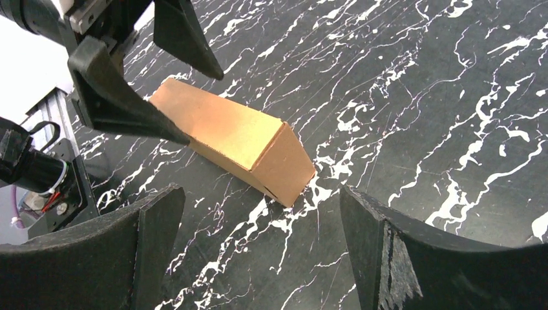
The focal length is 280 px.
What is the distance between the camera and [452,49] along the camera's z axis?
305 millimetres

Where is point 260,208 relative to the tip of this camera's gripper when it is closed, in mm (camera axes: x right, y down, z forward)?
(-7, 37, 156)

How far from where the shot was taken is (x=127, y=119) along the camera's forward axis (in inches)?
9.08

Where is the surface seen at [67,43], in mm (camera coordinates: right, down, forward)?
(-137, -76, 184)

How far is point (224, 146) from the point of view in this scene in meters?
0.238

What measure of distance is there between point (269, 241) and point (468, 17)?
0.336 m

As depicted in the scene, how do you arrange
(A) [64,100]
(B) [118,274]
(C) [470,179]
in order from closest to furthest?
(B) [118,274] < (C) [470,179] < (A) [64,100]

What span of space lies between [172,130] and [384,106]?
220 millimetres

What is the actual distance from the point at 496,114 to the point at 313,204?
19.0cm

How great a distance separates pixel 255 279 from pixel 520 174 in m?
0.247

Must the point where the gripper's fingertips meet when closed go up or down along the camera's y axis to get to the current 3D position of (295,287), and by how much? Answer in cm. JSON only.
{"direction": "down", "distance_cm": 10.1}

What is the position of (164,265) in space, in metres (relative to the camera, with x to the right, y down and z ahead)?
(-0.048, 0.047, 0.122)

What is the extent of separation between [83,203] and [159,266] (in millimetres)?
395

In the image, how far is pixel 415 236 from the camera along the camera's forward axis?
75 millimetres

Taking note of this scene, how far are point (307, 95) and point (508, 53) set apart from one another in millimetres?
209

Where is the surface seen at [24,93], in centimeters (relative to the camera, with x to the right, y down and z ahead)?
(-56.6, -14.5, 62.8)

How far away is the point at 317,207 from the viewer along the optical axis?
0.281m

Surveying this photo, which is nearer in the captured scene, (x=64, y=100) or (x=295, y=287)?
(x=295, y=287)

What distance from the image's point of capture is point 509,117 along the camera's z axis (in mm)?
251

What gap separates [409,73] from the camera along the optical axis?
31.2cm

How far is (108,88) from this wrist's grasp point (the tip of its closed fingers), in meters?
0.123

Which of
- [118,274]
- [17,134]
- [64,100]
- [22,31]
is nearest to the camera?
[118,274]

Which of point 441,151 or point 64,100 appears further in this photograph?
point 64,100

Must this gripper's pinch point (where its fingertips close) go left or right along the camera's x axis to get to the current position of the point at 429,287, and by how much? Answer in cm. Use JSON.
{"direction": "right", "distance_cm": 4.4}

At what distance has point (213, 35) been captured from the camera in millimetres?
507

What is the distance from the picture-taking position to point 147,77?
53.1 cm

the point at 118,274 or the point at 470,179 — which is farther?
the point at 470,179
